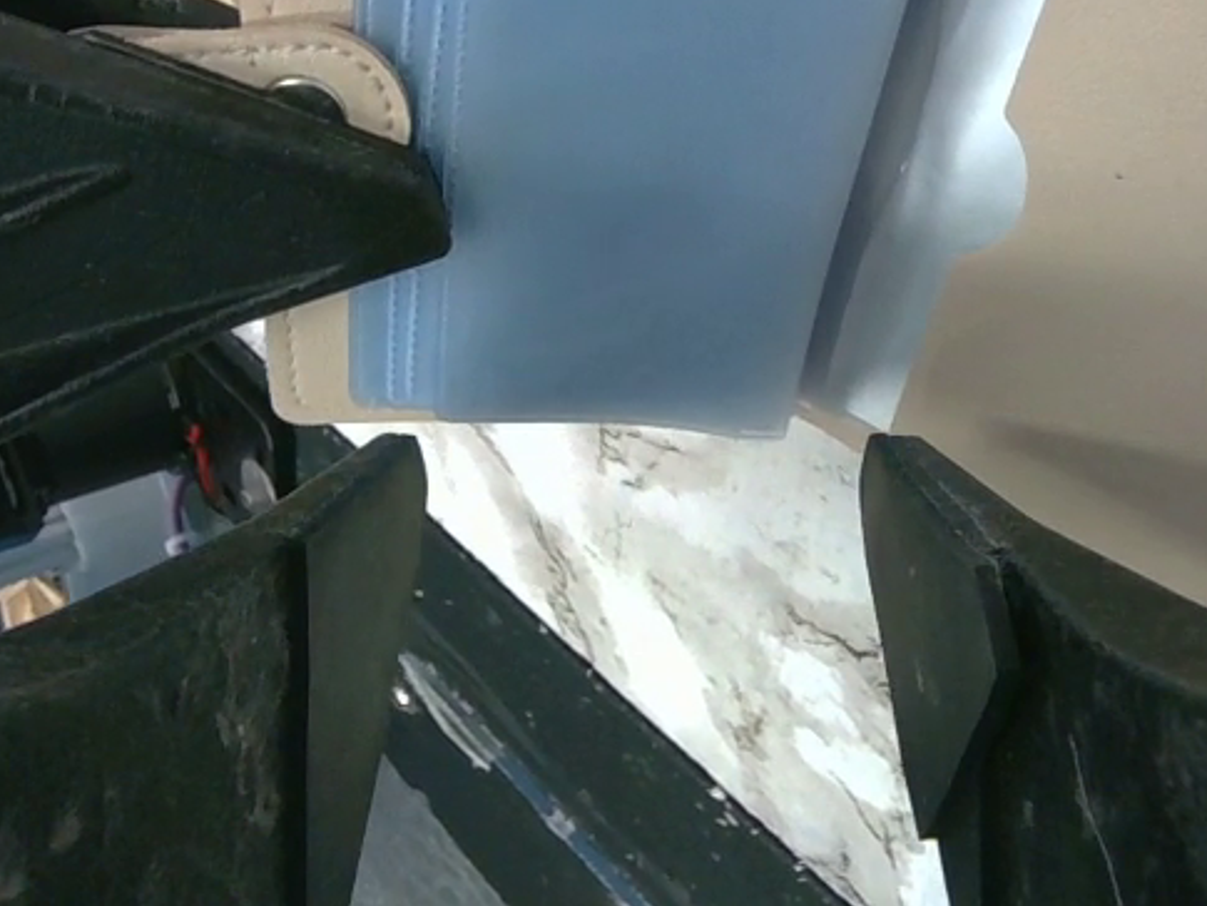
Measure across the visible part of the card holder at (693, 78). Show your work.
True size ≈ 5.8 cm
Opposite edges: (396, 59), (877, 90)
Size in pixels = √((877 − 396)² + (90 − 59)²) = 482 px
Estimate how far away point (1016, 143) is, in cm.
14.5
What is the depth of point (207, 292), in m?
0.130
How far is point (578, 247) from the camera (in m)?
0.140
